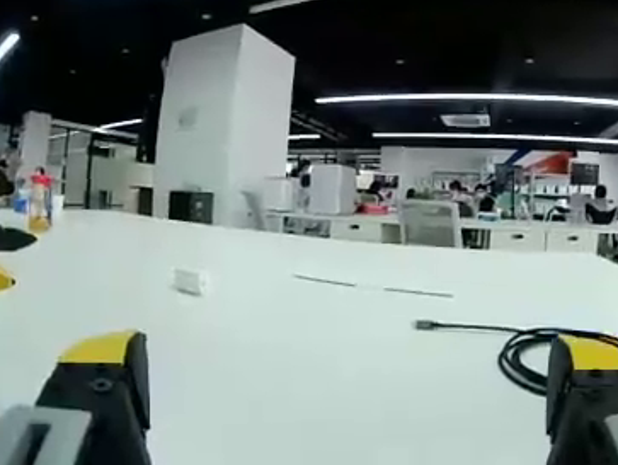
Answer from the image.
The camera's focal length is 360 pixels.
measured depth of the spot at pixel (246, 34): 3.15 metres
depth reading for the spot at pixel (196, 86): 3.34 metres
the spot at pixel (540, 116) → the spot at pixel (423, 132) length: 2.05 metres
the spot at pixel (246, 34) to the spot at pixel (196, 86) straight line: 0.73 metres
